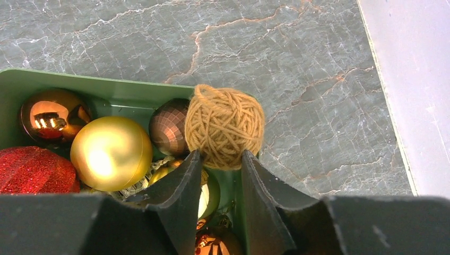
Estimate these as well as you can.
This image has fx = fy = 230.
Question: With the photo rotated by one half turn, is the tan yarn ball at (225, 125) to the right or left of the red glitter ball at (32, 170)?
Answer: left

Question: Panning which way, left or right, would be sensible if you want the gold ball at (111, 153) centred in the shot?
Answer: left

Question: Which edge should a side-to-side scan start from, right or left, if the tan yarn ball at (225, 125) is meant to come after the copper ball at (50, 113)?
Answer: left

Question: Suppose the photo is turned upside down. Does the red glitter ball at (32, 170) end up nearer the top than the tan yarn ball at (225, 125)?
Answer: yes

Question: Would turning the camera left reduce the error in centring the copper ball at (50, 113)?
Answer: yes

